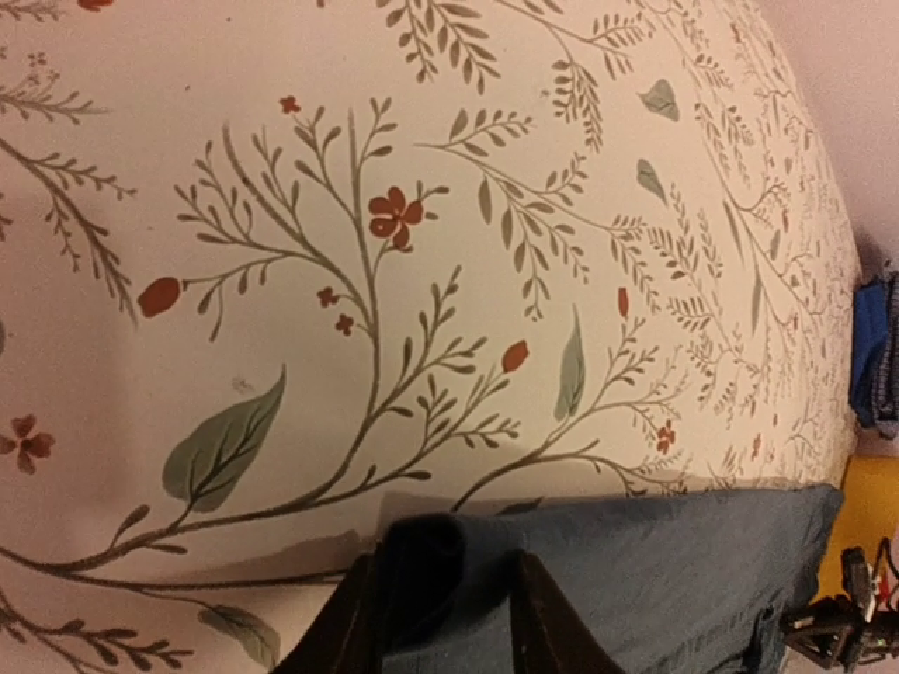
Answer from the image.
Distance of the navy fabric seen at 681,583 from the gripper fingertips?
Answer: Around 17.0 cm, I'd say.
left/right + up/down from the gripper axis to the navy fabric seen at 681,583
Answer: Move the gripper 11.6 cm right and 10.9 cm down.
